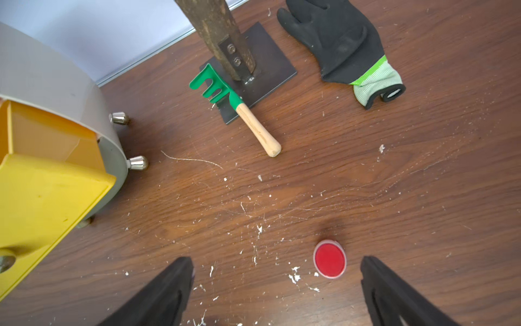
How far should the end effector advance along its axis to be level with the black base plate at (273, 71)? about 28.6 centimeters
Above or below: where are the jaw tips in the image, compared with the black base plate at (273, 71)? below
